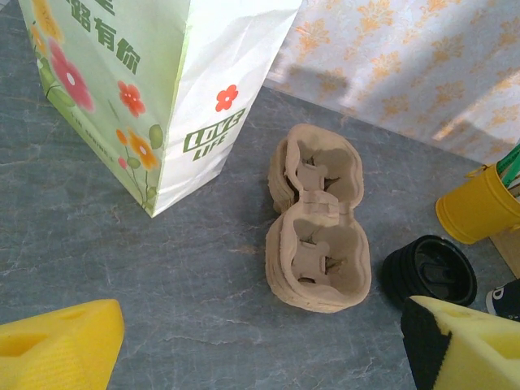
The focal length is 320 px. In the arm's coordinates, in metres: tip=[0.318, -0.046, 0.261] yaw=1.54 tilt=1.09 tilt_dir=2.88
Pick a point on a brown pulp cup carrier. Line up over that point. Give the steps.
Brown pulp cup carrier: at (317, 247)
Spot straight below the gripper: (154, 375)
Error right in the image: about 0.158 m
Error up in the image: about 0.133 m
Image right, in the arm's axes = (cos(yaw), sin(yaw)) = (cos(1.54), sin(1.54)) = (0.031, 1.000)
Image up, in the arm's axes = (-sin(yaw), cos(yaw)) = (-1.000, 0.031)
Move = error right * image right + error up * image up = 0.158 * (0.031, 1.000) + 0.133 * (-1.000, 0.031) = (-0.128, 0.162) m
Goal = tip + move = (0.318, -0.046) + (-0.128, 0.162) = (0.190, 0.116) m
Length of the move = sqrt((-0.128)^2 + 0.162^2) = 0.206 m
Lined up already (within 0.02 m)? 0.206 >= 0.02, so no
